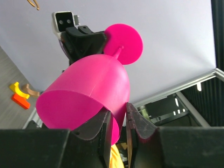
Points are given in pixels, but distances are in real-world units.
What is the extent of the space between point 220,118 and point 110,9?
13.056 ft

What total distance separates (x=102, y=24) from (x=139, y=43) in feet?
1.555

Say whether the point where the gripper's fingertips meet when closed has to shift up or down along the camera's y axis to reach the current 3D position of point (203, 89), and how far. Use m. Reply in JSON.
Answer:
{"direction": "down", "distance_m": 0.131}

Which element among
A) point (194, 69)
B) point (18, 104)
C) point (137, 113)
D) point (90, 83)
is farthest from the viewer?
point (194, 69)

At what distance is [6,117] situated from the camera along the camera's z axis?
542 millimetres

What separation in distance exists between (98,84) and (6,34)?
71.1 centimetres

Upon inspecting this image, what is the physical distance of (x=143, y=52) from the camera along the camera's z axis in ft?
2.465

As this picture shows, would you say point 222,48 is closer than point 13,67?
No

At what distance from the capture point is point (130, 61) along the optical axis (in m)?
0.266

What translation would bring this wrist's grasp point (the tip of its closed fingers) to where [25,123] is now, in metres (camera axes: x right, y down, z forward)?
(-0.344, 0.135, 0.457)

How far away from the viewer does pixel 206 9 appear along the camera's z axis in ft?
2.206

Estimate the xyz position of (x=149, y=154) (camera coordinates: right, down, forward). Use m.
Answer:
(0.011, 0.021, 0.044)

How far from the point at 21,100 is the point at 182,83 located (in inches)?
31.84

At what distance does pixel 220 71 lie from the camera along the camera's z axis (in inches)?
31.34

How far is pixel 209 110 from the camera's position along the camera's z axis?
3.798 metres

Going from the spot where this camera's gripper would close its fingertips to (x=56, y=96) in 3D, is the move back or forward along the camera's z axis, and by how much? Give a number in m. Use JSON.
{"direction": "back", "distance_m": 0.025}

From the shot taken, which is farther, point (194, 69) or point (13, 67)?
point (194, 69)

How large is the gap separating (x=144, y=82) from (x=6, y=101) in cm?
62.8

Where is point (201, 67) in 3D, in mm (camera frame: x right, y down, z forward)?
(505, -94, 822)

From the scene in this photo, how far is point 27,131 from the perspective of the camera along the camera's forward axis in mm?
35

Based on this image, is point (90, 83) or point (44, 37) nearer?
point (90, 83)

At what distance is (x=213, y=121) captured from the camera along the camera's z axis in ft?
12.341

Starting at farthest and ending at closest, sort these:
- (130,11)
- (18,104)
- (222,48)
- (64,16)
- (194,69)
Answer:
(222,48) > (194,69) > (130,11) > (18,104) > (64,16)

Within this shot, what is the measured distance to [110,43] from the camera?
26.3 cm

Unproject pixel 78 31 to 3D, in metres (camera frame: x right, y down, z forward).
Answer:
(-0.069, -0.111, 0.321)

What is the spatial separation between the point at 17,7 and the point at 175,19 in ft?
2.203

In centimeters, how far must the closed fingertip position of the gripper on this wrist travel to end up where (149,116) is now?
94.2
